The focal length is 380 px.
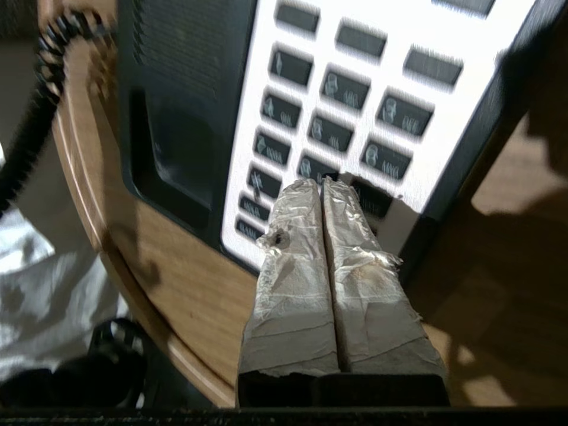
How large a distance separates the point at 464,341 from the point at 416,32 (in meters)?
0.129

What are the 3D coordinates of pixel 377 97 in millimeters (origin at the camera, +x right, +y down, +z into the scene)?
(27, -33, 110)

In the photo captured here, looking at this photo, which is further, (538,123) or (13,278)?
(13,278)

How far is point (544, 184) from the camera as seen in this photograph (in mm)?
132

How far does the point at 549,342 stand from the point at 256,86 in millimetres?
147

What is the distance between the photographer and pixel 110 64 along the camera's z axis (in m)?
0.221

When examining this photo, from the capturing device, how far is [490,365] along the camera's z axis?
161 millimetres

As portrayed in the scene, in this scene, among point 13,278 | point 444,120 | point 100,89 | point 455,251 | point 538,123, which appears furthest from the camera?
point 13,278

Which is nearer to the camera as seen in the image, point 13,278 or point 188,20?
point 188,20

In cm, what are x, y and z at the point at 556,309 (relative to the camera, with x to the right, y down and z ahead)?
(10.3, 3.6, 14.1)

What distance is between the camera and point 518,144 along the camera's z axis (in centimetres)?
13.2

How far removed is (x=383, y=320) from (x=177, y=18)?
124 millimetres

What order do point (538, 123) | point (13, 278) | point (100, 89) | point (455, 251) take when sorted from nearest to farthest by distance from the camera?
1. point (538, 123)
2. point (455, 251)
3. point (100, 89)
4. point (13, 278)

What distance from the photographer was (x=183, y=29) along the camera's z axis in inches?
5.36

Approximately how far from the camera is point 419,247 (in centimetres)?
12.3

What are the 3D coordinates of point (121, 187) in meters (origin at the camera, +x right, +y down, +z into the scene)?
(-0.108, -0.017, 0.251)

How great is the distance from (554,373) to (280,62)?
15.7 centimetres

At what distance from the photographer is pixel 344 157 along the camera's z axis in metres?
0.123

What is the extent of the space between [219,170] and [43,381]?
43.9 centimetres

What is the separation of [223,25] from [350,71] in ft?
0.154

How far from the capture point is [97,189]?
0.265m

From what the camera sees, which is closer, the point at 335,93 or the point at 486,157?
the point at 335,93

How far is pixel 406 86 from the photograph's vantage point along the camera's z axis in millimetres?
104
